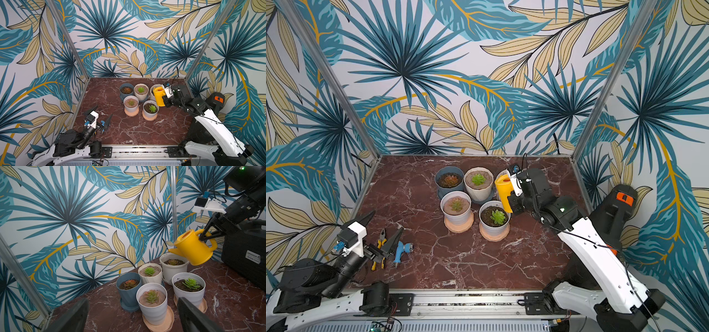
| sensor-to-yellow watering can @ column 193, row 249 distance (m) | 0.374 |
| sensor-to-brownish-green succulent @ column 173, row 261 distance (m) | 0.580 |
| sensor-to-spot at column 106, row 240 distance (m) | 0.695 |
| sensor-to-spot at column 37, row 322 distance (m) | 0.519 |
